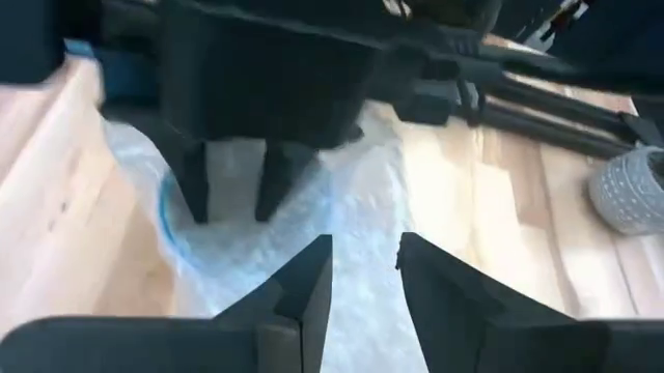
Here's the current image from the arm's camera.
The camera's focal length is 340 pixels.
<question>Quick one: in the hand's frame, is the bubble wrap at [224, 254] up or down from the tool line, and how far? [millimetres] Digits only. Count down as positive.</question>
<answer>60</answer>
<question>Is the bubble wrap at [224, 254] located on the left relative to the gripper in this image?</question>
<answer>yep</answer>
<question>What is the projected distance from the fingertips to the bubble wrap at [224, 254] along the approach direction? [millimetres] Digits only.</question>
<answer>90</answer>
